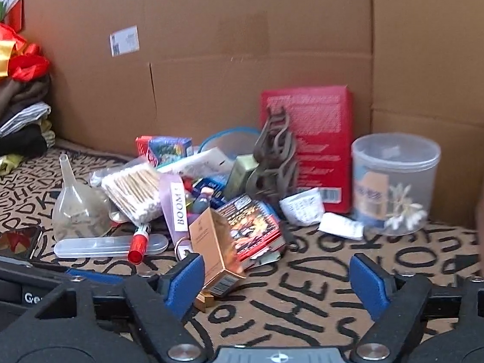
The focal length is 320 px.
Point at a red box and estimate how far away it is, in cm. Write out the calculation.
Location: (319, 111)
Edges: (306, 87), (306, 189)
Span in pixels = 189 - 87 = 102 px
Real span ≈ 11.1 cm
Distance = focal length × real span / span in pixels = 320 × 11.1 / 102 = 34.8 cm
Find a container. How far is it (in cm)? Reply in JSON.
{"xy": [393, 166], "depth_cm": 28.0}
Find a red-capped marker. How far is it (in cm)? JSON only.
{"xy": [138, 245], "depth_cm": 25.4}
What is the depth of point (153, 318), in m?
0.068
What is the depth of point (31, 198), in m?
0.409
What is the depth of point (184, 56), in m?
0.426
